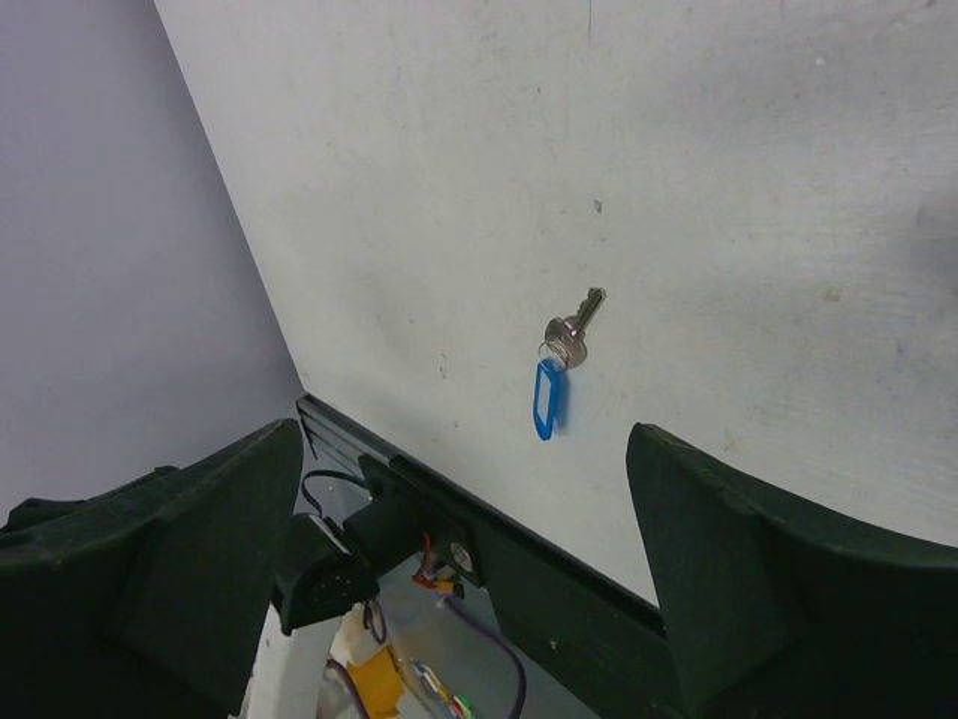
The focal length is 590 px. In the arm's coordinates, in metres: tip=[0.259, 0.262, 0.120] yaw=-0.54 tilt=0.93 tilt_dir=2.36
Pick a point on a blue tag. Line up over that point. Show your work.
Blue tag: pixel (550, 378)
Going straight down, the gripper lands at: (729, 284)
Gap right in the image ≈ -0.073 m
Gap up in the image ≈ -0.089 m
Image right, in the arm's axes = (cos(yaw), sin(yaw)) = (cos(-0.54), sin(-0.54)) = (0.858, -0.514)
Image up, in the arm's axes = (-sin(yaw), cos(yaw)) = (0.514, 0.858)
Move = gap right × image right + gap up × image up = -0.073 × (0.858, -0.514) + (-0.089) × (0.514, 0.858) = (-0.108, -0.039) m
New position = tip + move = (0.259, 0.262) + (-0.108, -0.039) = (0.151, 0.223) m
Distance to move = √((-0.108)² + (-0.039)²) = 0.115 m
Lined up before moving (within 0.02 m)? 0.115 ≥ 0.02, so no
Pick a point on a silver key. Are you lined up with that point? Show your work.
Silver key: pixel (566, 330)
Going straight down, the gripper lands at: (729, 284)
Gap right in the image ≈ -0.069 m
Gap up in the image ≈ -0.059 m
Image right, in the arm's axes = (cos(yaw), sin(yaw)) = (cos(-0.54), sin(-0.54)) = (0.858, -0.514)
Image up, in the arm's axes = (-sin(yaw), cos(yaw)) = (0.514, 0.858)
Move = gap right × image right + gap up × image up = -0.069 × (0.858, -0.514) + (-0.059) × (0.514, 0.858) = (-0.090, -0.015) m
New position = tip + move = (0.259, 0.262) + (-0.090, -0.015) = (0.169, 0.247) m
Distance to move = √((-0.090)² + (-0.015)²) = 0.091 m
Lined up (within 0.02 m)? 0.091 ≥ 0.02, so no
